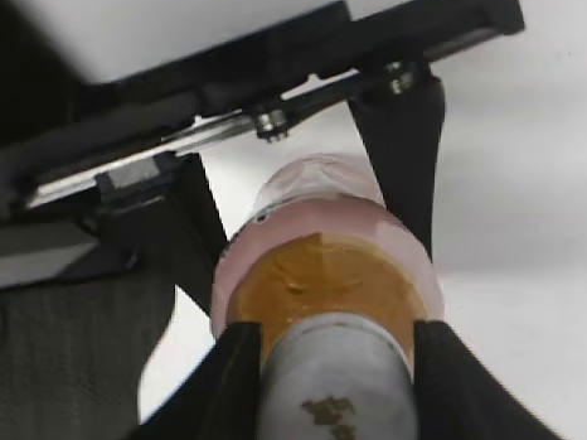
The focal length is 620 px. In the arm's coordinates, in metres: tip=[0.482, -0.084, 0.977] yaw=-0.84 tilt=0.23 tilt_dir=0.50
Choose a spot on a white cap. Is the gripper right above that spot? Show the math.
White cap: pixel (338, 421)
Spot straight below the gripper: (339, 369)
Gap right in the picture: about -0.001 m
Gap up in the picture: about -0.003 m
Picture right, in the arm's axes = (cos(yaw), sin(yaw)) = (cos(-0.84), sin(-0.84)) = (0.667, -0.745)
Picture up, in the arm's axes = (-sin(yaw), cos(yaw)) = (0.745, 0.667)
Move = gap right * picture right + gap up * picture up = -0.001 * (0.667, -0.745) + (-0.003) * (0.745, 0.667) = (-0.003, -0.001) m
Target = tip + move = (0.482, -0.084) + (-0.003, -0.001) = (0.479, -0.085) m
Length of the move = sqrt((-0.003)^2 + (-0.001)^2) = 0.003 m
Lined up (within 0.02 m)? 0.003 < 0.02, so yes
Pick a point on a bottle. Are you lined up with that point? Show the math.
Bottle: pixel (335, 281)
Spot straight below the gripper: (339, 369)
Gap right in the picture: about 0.002 m
Gap up in the picture: about 0.011 m
Picture right, in the arm's axes = (cos(yaw), sin(yaw)) = (cos(-0.84), sin(-0.84)) = (0.667, -0.745)
Picture up, in the arm's axes = (-sin(yaw), cos(yaw)) = (0.745, 0.667)
Move = gap right * picture right + gap up * picture up = 0.002 * (0.667, -0.745) + 0.011 * (0.745, 0.667) = (0.010, 0.006) m
Target = tip + move = (0.482, -0.084) + (0.010, 0.006) = (0.492, -0.078) m
Length of the move = sqrt(0.010^2 + 0.006^2) = 0.012 m
Lined up (within 0.02 m)? 0.012 < 0.02, so yes
